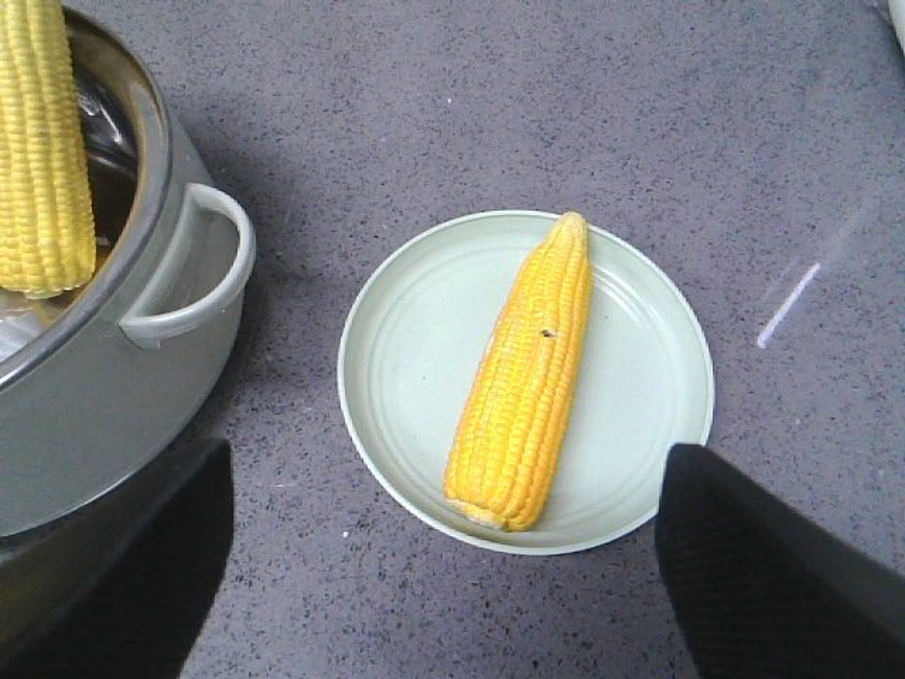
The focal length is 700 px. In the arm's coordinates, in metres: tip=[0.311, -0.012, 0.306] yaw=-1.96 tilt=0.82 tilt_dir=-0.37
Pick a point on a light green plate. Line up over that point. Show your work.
Light green plate: at (419, 324)
Where the gripper would land: (449, 601)
Offset right in the picture ≈ -0.019 m
Offset up in the picture ≈ 0.144 m
Picture right, in the arm's axes = (cos(yaw), sin(yaw)) = (cos(-1.96), sin(-1.96)) = (-0.379, -0.925)
Picture up, in the arm's axes = (-sin(yaw), cos(yaw)) = (0.925, -0.379)
Move = offset right * picture right + offset up * picture up = -0.019 * (-0.379, -0.925) + 0.144 * (0.925, -0.379) = (0.140, -0.037) m
Target = tip + move = (0.311, -0.012) + (0.140, -0.037) = (0.451, -0.049) m
Distance to move = sqrt(0.140^2 + (-0.037)^2) = 0.145 m
Lined up already (within 0.02 m)? 0.145 >= 0.02, so no
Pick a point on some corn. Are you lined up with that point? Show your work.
Corn: at (514, 423)
Where the gripper would land: (449, 601)
Offset right in the picture ≈ 0.028 m
Offset up in the picture ≈ 0.073 m
Picture right, in the arm's axes = (cos(yaw), sin(yaw)) = (cos(-1.96), sin(-1.96)) = (-0.379, -0.925)
Picture up, in the arm's axes = (-sin(yaw), cos(yaw)) = (0.925, -0.379)
Move = offset right * picture right + offset up * picture up = 0.028 * (-0.379, -0.925) + 0.073 * (0.925, -0.379) = (0.057, -0.054) m
Target = tip + move = (0.311, -0.012) + (0.057, -0.054) = (0.368, -0.066) m
Distance to move = sqrt(0.057^2 + (-0.054)^2) = 0.079 m
Lined up (within 0.02 m)? 0.079 >= 0.02, so no
